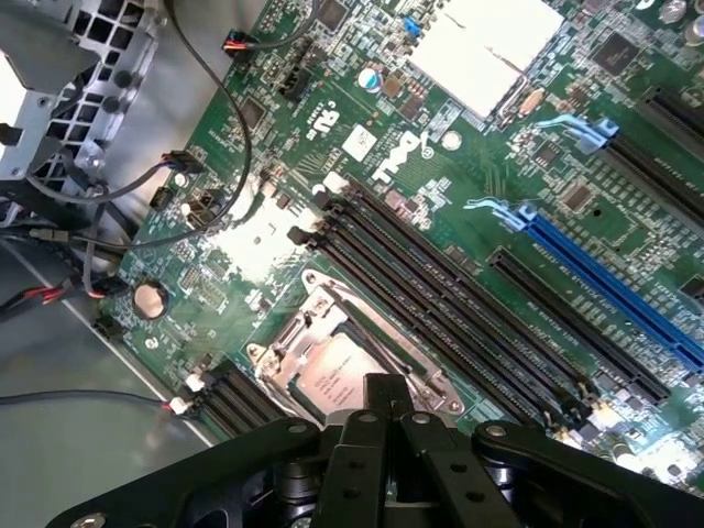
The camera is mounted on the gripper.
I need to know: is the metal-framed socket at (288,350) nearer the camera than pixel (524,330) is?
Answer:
no
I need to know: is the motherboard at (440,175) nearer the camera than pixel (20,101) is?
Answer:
no
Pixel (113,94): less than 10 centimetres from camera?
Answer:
no
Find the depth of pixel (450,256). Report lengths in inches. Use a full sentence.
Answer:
Pixel (450,256) lies at roughly 7.8 inches from the camera.
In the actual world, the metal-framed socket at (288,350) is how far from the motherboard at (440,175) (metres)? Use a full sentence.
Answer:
distance from the metal-framed socket at (288,350) to the motherboard at (440,175) is roughly 0.117 metres
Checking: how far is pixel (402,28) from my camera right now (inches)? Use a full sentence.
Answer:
Pixel (402,28) has a depth from the camera of 7.3 inches.
